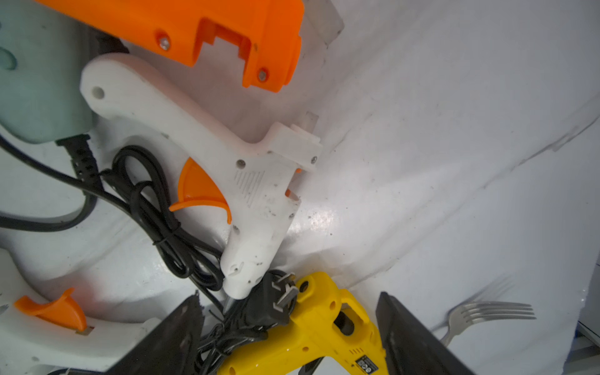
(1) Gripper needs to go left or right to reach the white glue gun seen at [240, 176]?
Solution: I'd say left.
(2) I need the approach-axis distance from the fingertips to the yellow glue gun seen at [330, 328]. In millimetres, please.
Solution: I'd say 22mm.
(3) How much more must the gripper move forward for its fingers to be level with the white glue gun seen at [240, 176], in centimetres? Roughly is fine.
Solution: About 4cm.
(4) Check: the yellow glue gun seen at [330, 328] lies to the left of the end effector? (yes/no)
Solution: no
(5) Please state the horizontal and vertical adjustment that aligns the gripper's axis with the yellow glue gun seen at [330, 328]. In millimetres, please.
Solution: You'd move 24mm right and 50mm down.
